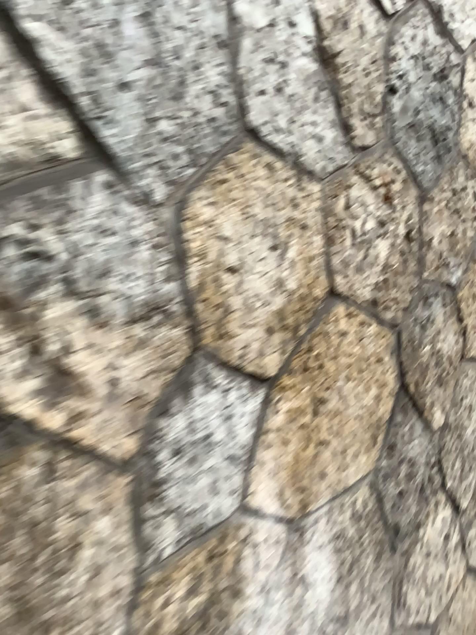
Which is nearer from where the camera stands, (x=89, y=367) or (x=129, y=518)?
(x=89, y=367)

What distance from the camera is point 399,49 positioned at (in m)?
1.25

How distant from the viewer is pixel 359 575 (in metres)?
1.29

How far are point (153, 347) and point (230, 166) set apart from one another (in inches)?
13.3

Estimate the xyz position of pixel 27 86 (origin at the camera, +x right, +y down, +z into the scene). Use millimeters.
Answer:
(-269, -287, 673)

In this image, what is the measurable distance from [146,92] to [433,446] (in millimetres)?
1225

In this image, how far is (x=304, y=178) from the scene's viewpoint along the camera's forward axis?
1.04 metres

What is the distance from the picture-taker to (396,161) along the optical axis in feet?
4.15

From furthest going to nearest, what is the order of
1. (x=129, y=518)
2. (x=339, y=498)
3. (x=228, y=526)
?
1. (x=339, y=498)
2. (x=228, y=526)
3. (x=129, y=518)

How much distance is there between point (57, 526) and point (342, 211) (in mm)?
811

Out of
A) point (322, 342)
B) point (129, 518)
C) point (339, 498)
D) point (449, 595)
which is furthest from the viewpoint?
point (449, 595)

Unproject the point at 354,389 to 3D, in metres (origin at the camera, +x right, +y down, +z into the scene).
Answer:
(0.27, 0.18, 1.22)

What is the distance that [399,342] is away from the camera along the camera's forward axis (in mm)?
1335

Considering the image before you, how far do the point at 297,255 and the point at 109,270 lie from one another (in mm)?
417

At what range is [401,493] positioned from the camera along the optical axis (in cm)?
140

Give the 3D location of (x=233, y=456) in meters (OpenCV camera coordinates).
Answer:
(-0.01, 0.27, 0.96)

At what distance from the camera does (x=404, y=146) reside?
128 cm

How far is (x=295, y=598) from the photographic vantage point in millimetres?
1117

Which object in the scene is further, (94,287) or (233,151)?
(233,151)

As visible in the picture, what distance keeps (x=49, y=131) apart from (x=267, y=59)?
456 mm

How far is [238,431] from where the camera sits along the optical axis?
0.96 m

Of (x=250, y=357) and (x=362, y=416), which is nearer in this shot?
(x=250, y=357)

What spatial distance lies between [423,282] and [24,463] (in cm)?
107
